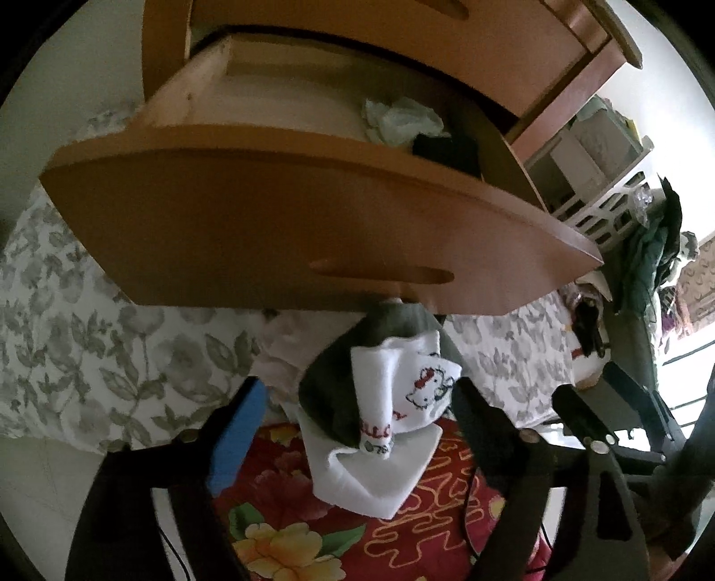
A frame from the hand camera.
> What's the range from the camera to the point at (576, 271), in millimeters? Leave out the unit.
182
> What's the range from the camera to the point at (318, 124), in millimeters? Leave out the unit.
230
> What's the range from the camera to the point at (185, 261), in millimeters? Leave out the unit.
124
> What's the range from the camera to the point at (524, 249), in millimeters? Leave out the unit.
148
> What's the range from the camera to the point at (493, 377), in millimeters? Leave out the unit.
401
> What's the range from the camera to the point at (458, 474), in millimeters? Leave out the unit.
188
